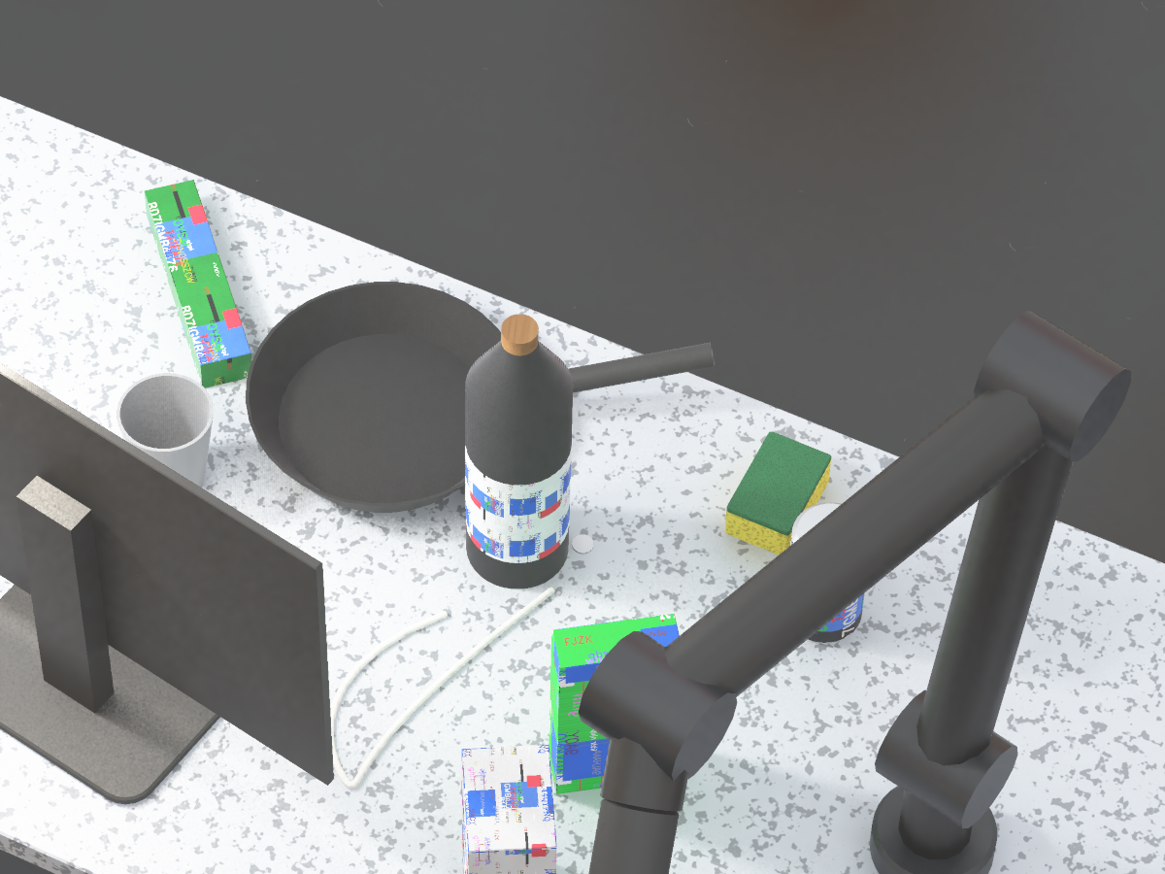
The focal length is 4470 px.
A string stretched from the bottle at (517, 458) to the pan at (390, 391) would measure 30cm.
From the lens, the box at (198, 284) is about 394cm away.
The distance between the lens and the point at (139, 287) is 398cm.
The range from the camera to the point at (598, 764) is 366cm.
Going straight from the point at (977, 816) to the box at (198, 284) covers 88cm.
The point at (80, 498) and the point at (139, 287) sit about 51cm from each other.
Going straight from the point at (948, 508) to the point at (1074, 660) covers 61cm.
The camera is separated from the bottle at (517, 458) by 365cm.
